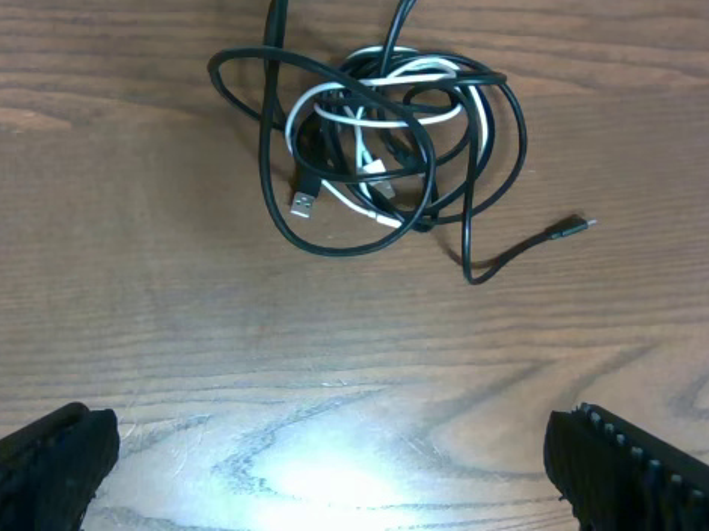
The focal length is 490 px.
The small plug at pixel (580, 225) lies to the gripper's right.
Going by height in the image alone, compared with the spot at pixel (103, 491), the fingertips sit higher.
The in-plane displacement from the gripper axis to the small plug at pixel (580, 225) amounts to 16.3 cm to the right and 4.9 cm down.
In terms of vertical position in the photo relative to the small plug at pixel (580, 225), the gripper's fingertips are further down.
